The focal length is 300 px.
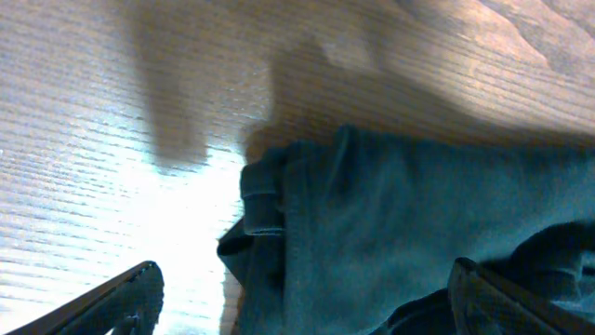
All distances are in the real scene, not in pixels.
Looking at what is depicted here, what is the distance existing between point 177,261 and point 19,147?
0.084 m

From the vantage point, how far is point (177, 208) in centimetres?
14.6

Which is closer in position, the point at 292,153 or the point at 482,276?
the point at 482,276

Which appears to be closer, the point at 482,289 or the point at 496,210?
the point at 482,289

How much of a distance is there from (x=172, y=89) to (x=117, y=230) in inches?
2.88

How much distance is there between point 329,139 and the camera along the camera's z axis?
0.490ft

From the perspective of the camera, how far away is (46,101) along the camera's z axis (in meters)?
0.121

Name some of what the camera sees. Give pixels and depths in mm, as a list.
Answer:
- bunched hem [373, 214]: 138 mm

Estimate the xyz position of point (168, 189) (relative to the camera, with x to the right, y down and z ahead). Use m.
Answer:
(-0.062, 0.010, 0.142)

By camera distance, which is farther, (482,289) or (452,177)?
(452,177)

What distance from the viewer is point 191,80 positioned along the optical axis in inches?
5.06

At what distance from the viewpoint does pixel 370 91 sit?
14.5 cm

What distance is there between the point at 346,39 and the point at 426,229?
0.098 metres

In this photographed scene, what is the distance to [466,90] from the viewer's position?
0.154m

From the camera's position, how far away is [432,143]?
152mm

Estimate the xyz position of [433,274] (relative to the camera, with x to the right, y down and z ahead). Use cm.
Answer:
(7.0, 5.6, 15.7)

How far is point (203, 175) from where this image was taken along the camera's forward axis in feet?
0.470

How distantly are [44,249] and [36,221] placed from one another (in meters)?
0.015
